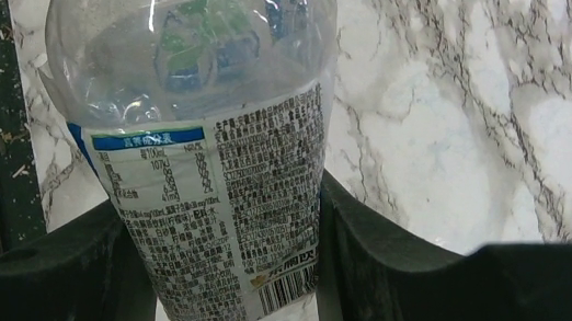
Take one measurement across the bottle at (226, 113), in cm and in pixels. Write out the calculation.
Actual size ≈ 5.5 cm
Opposite edges: (57, 107), (327, 118)
Apparent size = √((327 - 57)² + (118 - 107)²) = 270 px
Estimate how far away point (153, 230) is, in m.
0.09
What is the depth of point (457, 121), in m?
0.28
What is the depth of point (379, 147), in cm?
27.3
